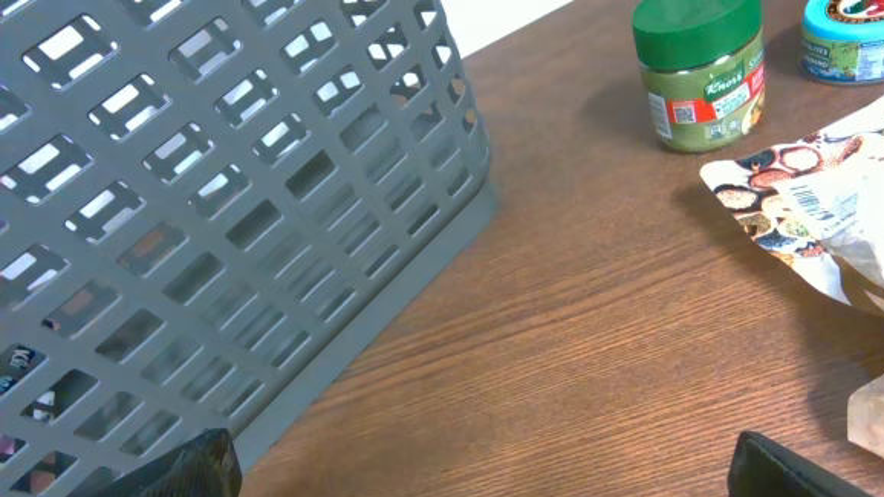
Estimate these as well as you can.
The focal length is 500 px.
(1) Would the NumPy slice img[:, img.shape[1] // 2:] include the green-lidded jar?
Solution: yes
(2) If I add a logo on one half, which half keeps it off the green-lidded jar, right or left?
Solution: left
